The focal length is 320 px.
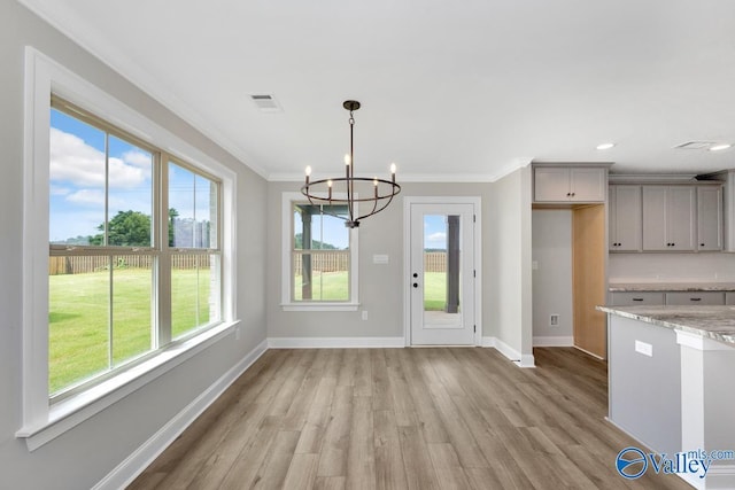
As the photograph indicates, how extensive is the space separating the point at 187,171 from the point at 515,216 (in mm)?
3568

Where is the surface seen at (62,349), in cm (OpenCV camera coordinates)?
(-153, 53, 163)

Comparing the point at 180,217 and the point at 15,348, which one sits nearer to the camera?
the point at 15,348

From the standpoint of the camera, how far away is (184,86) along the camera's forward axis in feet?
7.14

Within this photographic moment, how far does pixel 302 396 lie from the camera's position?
120 inches

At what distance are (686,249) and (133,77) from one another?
20.3 feet

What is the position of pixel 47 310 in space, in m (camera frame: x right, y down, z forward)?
(-1.42, 0.29, 1.44)

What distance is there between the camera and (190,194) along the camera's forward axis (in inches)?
111

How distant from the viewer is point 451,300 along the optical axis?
4602 mm

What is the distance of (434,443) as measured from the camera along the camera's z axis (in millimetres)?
2320

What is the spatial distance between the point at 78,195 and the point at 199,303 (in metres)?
1.46

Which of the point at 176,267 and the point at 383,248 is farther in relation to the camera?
the point at 383,248

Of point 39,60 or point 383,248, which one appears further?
point 383,248

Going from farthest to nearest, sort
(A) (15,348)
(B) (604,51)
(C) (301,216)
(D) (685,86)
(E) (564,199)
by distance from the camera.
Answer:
(C) (301,216) → (E) (564,199) → (D) (685,86) → (B) (604,51) → (A) (15,348)

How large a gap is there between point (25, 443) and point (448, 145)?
3507 mm

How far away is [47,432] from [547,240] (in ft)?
16.8

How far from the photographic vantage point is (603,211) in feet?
13.1

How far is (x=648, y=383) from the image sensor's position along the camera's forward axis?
2234 millimetres

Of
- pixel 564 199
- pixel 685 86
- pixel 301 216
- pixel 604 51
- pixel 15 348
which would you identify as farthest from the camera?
pixel 301 216

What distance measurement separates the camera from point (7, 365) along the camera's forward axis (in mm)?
1286

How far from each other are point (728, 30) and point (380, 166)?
3000mm

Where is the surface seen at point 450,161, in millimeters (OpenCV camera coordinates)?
(1000, -1007, 3891)

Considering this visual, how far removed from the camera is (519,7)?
1439 millimetres
